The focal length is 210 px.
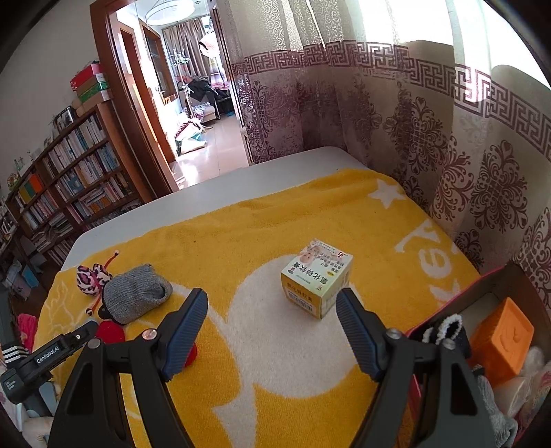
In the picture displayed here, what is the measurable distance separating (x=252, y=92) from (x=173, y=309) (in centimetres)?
48.4

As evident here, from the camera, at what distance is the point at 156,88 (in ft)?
6.842

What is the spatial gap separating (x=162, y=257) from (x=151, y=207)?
20.1cm

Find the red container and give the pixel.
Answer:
(482,275)

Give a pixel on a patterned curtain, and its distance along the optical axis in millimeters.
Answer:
(431, 138), 250 millimeters

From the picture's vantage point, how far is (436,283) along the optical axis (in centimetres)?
17.5

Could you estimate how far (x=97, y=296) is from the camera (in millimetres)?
253

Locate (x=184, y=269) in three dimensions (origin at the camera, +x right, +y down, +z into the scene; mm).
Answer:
(-117, 46, 267)

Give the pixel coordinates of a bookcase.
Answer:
(69,179)

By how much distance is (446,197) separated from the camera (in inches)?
7.62

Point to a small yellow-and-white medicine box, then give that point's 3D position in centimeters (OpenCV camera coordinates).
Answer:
(316, 278), at (3.7, 3.6, 16.8)

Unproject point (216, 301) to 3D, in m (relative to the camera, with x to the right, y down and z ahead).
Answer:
(-0.062, 0.074, 0.222)

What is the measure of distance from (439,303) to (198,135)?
3.352 m

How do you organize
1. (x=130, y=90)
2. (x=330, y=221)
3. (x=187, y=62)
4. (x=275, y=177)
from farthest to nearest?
(x=187, y=62) → (x=130, y=90) → (x=275, y=177) → (x=330, y=221)

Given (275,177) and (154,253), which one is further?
(275,177)

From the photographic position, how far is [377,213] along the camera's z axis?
0.268 m

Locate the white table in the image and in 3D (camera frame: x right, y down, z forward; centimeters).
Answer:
(275, 172), at (0.9, -12.7, 41.4)

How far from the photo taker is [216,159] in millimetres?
2372

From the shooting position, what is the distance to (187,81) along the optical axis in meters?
3.079

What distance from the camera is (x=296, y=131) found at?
0.485m

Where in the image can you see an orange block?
(499, 340)

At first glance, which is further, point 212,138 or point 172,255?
point 212,138

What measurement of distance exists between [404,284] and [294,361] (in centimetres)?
13.5
